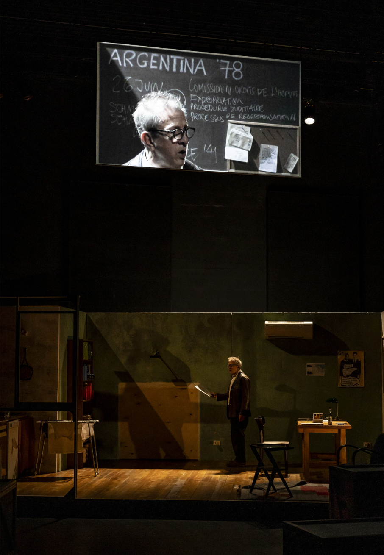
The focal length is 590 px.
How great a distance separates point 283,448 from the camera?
7148 millimetres

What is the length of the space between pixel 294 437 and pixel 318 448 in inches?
16.3

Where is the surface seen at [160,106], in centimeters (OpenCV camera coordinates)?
(-39, -209, 714)

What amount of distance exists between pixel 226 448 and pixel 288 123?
5.13m

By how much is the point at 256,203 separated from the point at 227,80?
3.49m

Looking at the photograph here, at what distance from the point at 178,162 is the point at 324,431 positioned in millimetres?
4143

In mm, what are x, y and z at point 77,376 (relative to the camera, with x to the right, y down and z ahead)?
(-1437, 1241, 7340)

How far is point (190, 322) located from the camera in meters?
9.58

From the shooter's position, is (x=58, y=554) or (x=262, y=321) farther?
(x=262, y=321)

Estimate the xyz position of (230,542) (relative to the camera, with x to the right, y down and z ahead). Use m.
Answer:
(0.37, 2.54, 5.61)

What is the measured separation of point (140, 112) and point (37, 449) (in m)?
4.84

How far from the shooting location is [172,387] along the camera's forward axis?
9445 millimetres

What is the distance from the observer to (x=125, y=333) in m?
9.58

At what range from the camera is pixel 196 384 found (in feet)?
31.1

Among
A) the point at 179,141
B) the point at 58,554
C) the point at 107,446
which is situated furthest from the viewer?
the point at 107,446

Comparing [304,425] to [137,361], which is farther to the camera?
[137,361]

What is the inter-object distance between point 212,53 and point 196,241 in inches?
144

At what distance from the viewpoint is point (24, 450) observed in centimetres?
811

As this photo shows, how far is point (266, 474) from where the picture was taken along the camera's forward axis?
682cm

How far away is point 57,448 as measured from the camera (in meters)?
7.66

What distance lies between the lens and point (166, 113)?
7207 millimetres

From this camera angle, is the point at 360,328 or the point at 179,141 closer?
the point at 179,141

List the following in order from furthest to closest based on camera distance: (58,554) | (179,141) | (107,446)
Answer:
(107,446) → (179,141) → (58,554)
